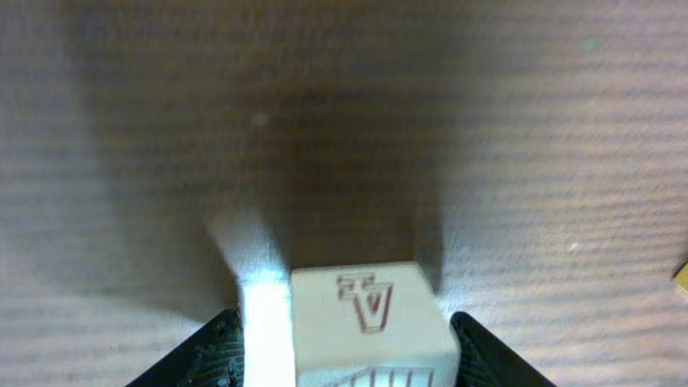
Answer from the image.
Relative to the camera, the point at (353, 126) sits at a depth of 3 inches.
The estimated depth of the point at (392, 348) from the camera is 3 inches.
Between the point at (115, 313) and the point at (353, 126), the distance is 3 inches.
